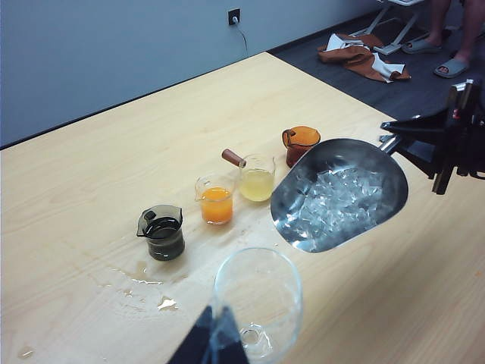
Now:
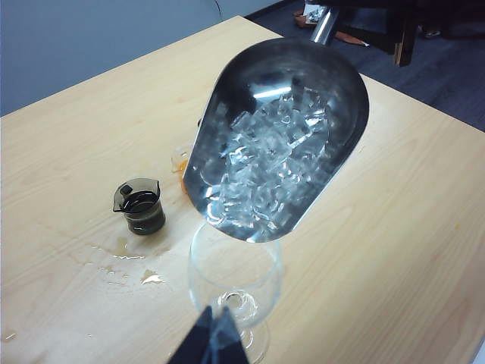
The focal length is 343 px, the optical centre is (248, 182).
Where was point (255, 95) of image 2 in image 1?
moved
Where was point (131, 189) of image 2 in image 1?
[155, 214]
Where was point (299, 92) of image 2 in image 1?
moved
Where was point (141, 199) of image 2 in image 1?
[163, 225]
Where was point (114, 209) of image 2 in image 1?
[138, 234]
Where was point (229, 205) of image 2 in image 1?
moved
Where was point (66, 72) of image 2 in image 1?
[96, 95]
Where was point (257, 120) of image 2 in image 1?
moved
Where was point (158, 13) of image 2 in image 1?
[187, 44]
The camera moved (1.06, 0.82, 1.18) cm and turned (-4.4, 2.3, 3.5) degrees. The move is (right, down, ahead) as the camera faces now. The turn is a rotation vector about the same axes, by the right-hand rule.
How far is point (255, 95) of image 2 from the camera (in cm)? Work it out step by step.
In image 1: it moved, so can't triangulate
Estimated depth ≈ 28.3 cm
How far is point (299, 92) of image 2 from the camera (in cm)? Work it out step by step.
In image 1: it moved, so can't triangulate
Estimated depth ≈ 27.9 cm
